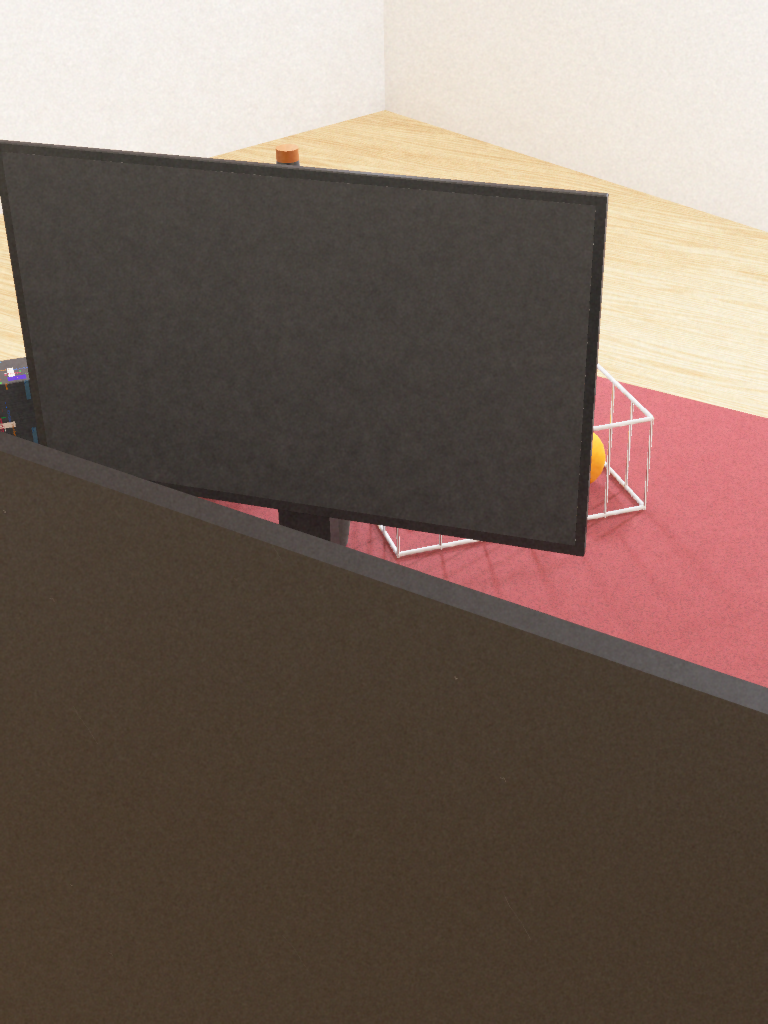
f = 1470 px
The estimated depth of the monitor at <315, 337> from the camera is 1.35 m.
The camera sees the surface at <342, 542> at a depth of 1.67 m.
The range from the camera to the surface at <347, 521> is 1.66 m.
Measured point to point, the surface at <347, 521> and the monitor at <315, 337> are 0.35 m apart.
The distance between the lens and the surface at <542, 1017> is 0.93 m.
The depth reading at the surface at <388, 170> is 4.90 m.
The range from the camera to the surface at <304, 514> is 1.47 m.
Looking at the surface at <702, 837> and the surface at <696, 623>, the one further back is the surface at <696, 623>.
